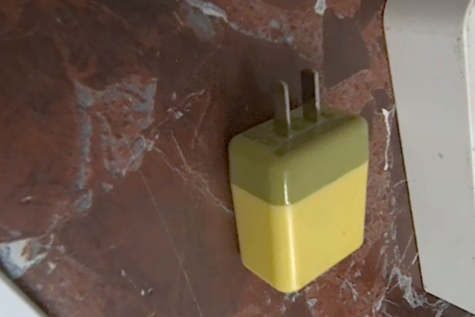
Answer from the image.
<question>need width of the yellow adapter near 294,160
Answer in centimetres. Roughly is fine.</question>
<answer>Just about 4 centimetres.</answer>
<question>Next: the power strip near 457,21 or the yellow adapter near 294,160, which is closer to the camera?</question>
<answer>Looks like the yellow adapter.</answer>
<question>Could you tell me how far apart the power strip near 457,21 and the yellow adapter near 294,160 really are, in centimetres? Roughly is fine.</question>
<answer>8 centimetres or so.</answer>
